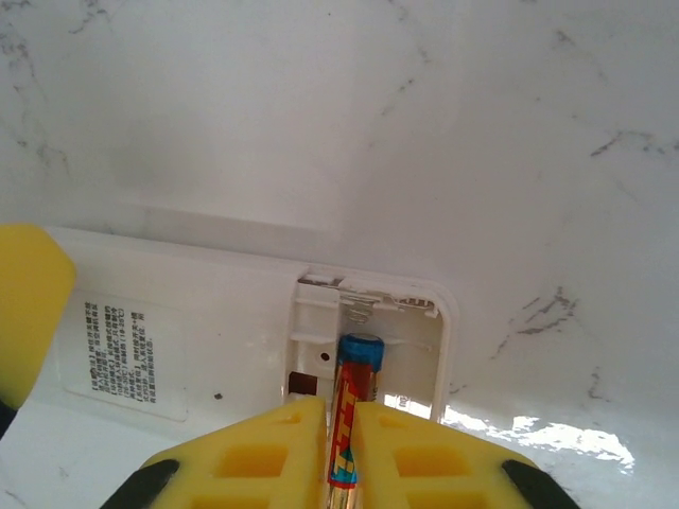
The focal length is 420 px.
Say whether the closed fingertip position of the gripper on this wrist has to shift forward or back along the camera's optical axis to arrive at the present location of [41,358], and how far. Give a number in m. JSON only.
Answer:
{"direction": "back", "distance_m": 0.017}

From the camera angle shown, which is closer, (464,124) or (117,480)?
(464,124)

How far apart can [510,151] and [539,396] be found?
0.183ft

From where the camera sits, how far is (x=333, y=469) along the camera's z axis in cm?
10.0

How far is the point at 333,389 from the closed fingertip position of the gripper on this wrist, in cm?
0.7

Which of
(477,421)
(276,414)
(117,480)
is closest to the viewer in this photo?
(276,414)

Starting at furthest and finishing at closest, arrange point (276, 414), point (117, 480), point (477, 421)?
point (117, 480) > point (477, 421) > point (276, 414)

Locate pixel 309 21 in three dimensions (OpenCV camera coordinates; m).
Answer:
(-0.007, -0.054, 0.095)

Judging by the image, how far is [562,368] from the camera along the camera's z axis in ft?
0.30

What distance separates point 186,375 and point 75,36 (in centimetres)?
9.8

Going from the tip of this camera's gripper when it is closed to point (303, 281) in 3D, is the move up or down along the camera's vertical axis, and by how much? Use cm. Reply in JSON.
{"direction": "up", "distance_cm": 3.1}

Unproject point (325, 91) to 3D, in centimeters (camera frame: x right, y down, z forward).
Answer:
(-0.3, -3.9, 9.7)

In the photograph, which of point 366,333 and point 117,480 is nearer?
point 366,333

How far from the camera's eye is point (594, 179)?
0.08 m

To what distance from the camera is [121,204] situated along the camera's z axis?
0.398 feet

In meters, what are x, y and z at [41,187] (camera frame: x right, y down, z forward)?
(-0.093, -0.022, 0.130)

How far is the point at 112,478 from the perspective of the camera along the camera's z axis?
146 millimetres

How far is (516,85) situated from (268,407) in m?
0.09

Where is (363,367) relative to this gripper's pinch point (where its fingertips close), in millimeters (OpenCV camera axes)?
(5, -11, 4)

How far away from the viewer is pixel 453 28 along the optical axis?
3.39 inches

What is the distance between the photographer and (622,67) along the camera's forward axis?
3.10 inches

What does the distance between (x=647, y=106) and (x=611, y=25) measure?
0.055 feet

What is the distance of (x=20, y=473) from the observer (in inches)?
6.39

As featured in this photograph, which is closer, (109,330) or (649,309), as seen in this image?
(649,309)

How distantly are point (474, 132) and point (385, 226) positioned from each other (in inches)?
1.11

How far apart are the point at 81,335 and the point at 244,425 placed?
6.3cm

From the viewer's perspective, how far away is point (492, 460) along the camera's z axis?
0.06 m
